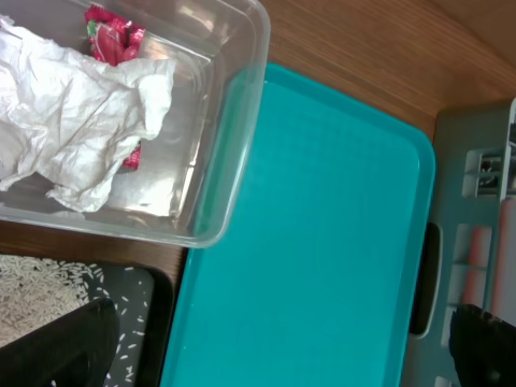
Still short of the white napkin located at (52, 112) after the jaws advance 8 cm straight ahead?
yep
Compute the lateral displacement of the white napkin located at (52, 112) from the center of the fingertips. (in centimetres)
Looks like 16.4 cm to the left.
